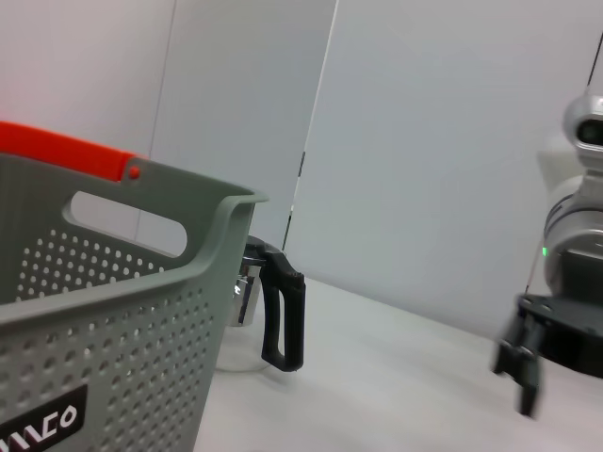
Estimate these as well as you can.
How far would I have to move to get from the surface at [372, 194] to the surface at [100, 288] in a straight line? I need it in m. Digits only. 0.722
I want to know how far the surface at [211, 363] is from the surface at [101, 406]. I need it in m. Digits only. 0.105
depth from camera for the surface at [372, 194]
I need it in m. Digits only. 0.920
